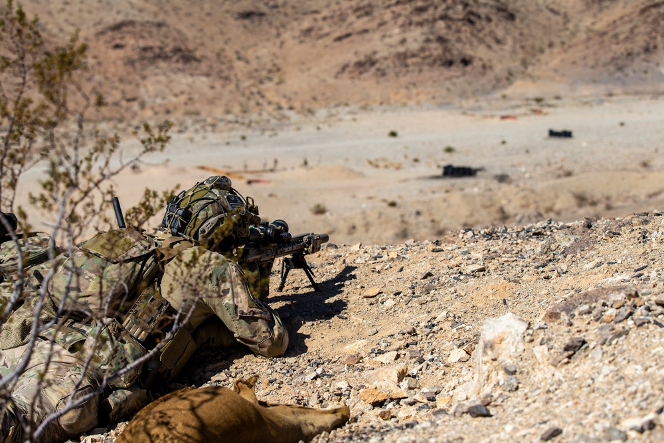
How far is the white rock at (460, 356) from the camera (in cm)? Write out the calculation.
Opposite edges: (447, 358), (470, 356)
True size: about 17.1 cm
Apparent size = sqrt((470 - 447)^2 + (358 - 356)^2) = 23 px
Focal length: about 640 px
Depth = focal length * true size / apparent size = 640 * 17.1 / 23 = 475.8 cm
